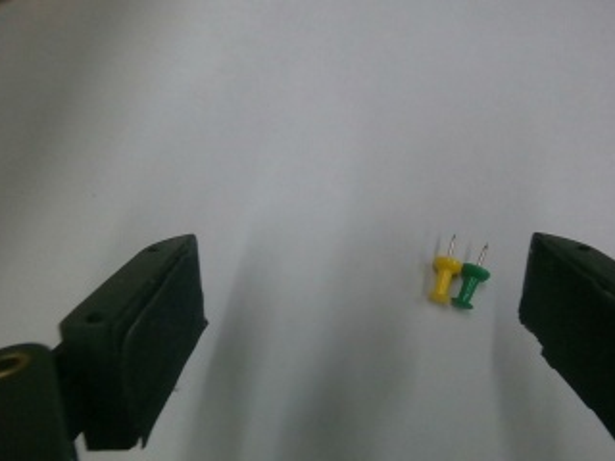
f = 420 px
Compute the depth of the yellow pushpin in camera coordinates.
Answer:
130 mm
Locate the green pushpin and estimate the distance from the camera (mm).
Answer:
x=469, y=287, 130 mm
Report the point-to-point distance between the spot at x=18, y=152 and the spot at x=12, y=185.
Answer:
12 mm
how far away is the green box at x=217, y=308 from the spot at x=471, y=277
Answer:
No green box visible
